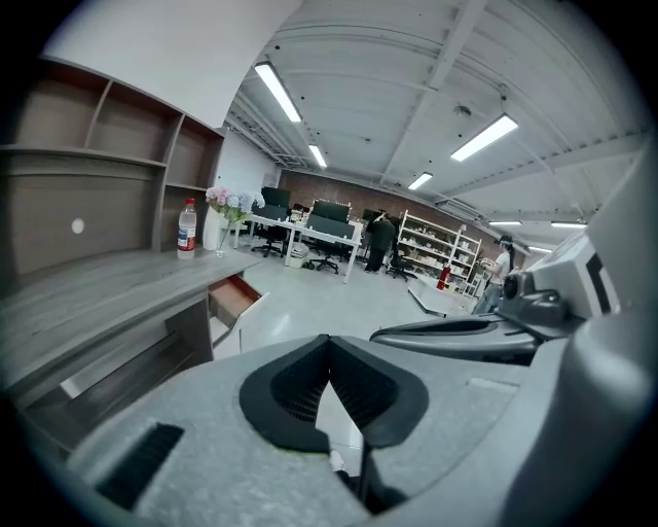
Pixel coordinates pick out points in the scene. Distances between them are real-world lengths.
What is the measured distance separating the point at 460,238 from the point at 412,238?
1938 millimetres

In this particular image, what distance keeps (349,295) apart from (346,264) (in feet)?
5.727

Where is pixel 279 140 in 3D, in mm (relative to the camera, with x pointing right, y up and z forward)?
(-1294, 3070, 3301)

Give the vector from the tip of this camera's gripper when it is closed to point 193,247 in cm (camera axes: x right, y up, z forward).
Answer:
(-53.6, 10.2, 38.0)

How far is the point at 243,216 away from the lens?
1.905ft

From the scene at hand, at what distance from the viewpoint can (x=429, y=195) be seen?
454.2 centimetres

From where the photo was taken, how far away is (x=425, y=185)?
402.9cm

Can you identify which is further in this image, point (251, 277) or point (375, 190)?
point (375, 190)

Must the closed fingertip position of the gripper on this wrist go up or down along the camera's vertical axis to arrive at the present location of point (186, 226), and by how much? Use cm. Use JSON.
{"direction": "up", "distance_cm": 17.1}

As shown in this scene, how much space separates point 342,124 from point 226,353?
3.640m

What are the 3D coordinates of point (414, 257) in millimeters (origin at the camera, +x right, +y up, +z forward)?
(2763, 72, 4665)

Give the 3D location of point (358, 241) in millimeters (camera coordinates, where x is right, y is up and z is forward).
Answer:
(473, 309, 2520)

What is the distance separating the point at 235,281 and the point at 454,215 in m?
6.595

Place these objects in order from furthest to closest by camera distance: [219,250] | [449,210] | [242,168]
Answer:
[449,210]
[242,168]
[219,250]

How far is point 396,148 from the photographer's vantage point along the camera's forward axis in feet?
8.967

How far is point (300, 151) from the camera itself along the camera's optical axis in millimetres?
4035

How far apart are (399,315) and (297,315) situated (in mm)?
1448

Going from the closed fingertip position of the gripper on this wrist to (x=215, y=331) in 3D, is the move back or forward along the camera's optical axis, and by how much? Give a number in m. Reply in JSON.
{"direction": "forward", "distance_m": 0.409}

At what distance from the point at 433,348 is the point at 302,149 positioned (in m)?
5.020

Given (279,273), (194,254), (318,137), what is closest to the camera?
(194,254)

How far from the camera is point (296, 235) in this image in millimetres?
3235

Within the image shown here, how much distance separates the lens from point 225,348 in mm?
630

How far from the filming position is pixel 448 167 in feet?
8.557

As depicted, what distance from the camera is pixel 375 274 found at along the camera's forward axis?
12.630 feet

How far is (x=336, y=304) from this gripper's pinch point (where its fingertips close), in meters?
1.923

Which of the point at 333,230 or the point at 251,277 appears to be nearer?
the point at 251,277
